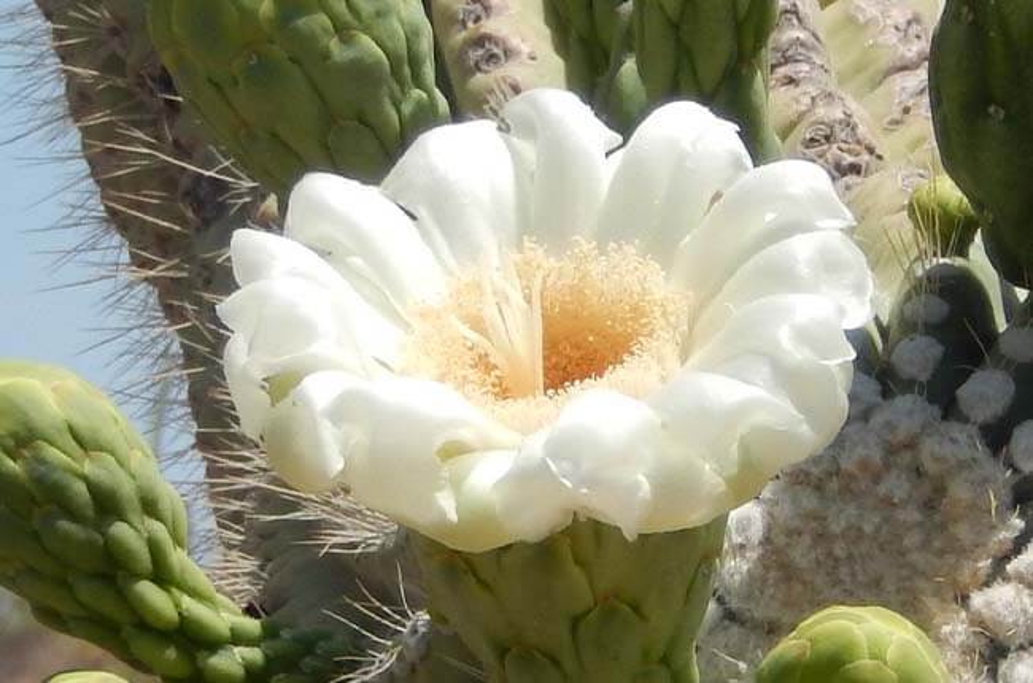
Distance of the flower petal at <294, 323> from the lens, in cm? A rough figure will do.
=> About 40 centimeters
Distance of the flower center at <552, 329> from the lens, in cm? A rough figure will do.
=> About 43 centimeters
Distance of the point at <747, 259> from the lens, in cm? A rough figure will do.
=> About 41 centimeters
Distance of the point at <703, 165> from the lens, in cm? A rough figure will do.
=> About 43 centimeters
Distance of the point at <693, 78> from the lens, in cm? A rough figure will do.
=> About 50 centimeters
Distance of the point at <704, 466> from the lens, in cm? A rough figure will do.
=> About 38 centimeters
